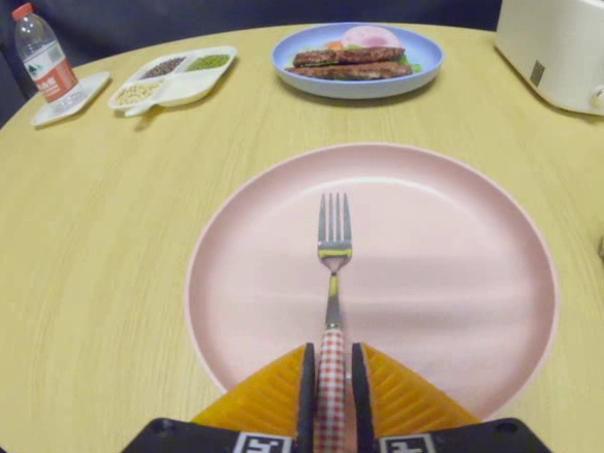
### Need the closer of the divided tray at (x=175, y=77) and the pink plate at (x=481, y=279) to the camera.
the pink plate

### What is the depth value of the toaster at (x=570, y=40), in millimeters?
~193 millimeters

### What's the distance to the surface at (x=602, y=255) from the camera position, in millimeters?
~164 millimeters

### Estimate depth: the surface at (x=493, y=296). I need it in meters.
~0.161 meters

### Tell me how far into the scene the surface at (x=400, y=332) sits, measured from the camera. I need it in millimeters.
~160 millimeters

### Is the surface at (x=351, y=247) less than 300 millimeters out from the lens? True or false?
true

